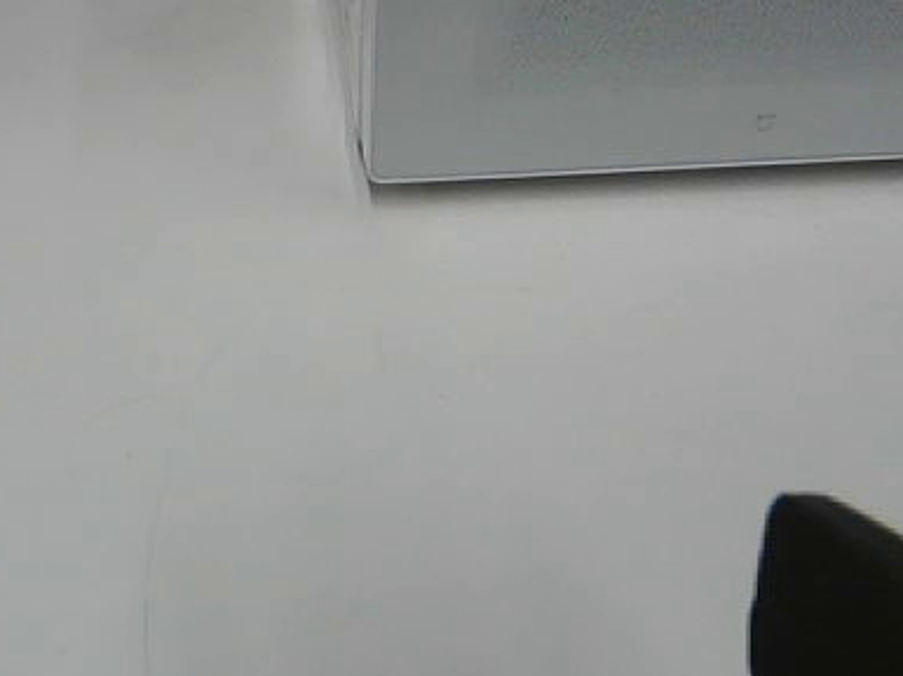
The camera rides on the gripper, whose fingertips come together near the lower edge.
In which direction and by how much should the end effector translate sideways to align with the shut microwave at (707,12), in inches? 6.7 in to the right
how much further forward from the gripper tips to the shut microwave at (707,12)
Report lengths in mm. 387 mm
